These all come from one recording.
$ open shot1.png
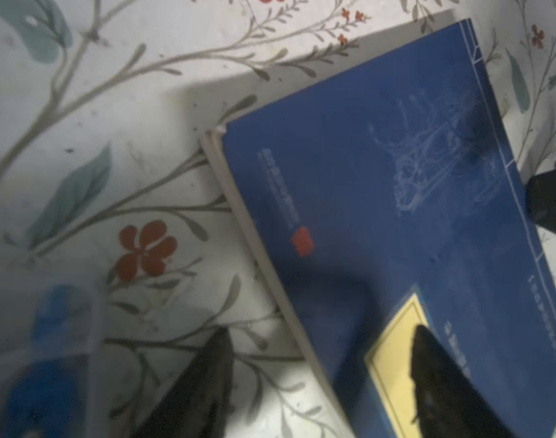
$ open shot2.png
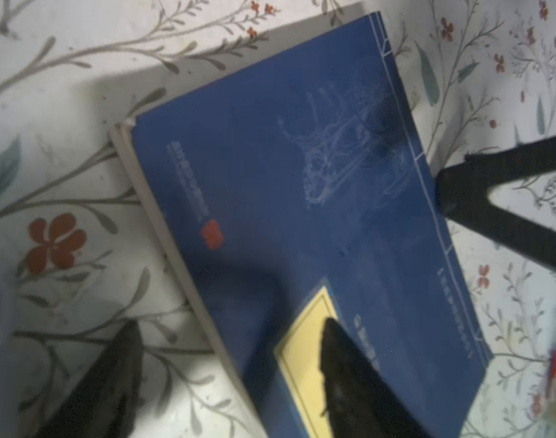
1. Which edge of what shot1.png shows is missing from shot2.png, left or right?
Left.
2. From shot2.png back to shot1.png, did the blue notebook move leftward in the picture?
No.
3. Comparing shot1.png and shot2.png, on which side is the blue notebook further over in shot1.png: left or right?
Right.
